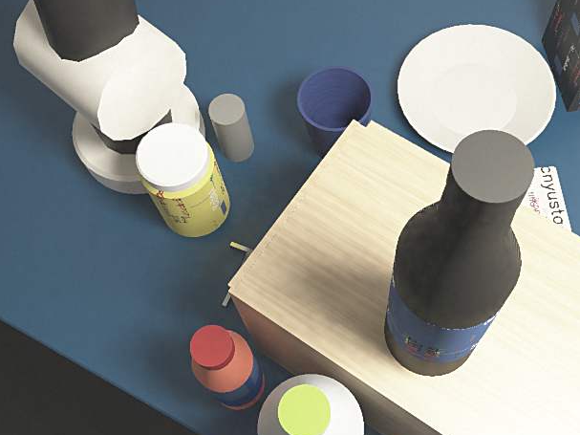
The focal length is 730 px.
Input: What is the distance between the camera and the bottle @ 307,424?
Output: 40.8 centimeters
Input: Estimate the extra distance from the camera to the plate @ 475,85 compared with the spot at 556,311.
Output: 26.6 centimeters
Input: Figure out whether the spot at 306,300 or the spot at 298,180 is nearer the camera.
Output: The spot at 306,300
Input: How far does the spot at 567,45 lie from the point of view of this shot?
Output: 69.2 centimeters
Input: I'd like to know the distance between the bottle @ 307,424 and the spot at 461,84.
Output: 44.7 centimeters
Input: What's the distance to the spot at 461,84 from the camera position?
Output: 73.8 centimeters
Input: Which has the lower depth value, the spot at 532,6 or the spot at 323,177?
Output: The spot at 323,177
